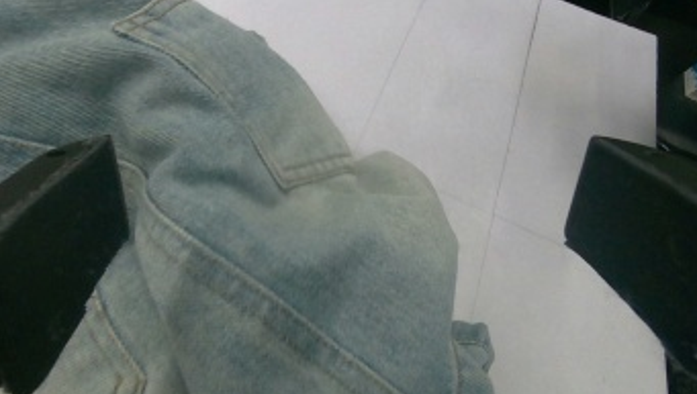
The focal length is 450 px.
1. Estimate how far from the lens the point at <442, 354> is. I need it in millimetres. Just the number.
157
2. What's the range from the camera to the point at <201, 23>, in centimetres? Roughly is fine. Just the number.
18
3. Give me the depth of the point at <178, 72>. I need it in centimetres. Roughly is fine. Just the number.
16
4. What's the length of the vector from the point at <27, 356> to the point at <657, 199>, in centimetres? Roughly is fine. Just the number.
10
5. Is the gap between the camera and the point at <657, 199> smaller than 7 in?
Yes.
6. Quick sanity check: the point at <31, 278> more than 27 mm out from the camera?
Yes.
